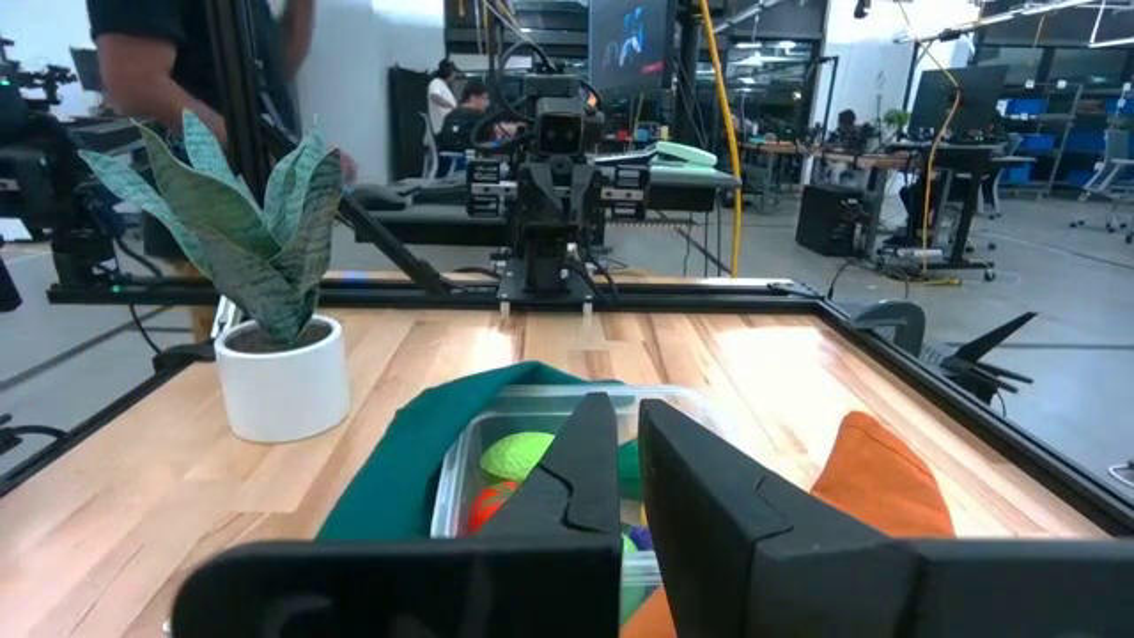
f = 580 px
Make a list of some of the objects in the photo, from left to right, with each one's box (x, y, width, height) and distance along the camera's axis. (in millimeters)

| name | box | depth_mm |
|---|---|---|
| potted snake plant | [82, 112, 269, 331] | 431 |
| dark green cloth | [317, 362, 269, 179] | 295 |
| clear plastic container | [431, 385, 299, 219] | 386 |
| red ball | [468, 480, 51, 53] | 312 |
| lime green ball | [480, 432, 73, 50] | 339 |
| black computer monitor | [588, 0, 87, 94] | 1090 |
| orange cloth | [620, 413, 335, 225] | 383 |
| black computer monitor | [909, 66, 99, 72] | 3752 |
| blue storage bin | [1006, 97, 38, 18] | 4770 |
| blue storage bin | [1019, 133, 37, 18] | 4782 |
| blue storage bin | [1067, 129, 39, 25] | 4657 |

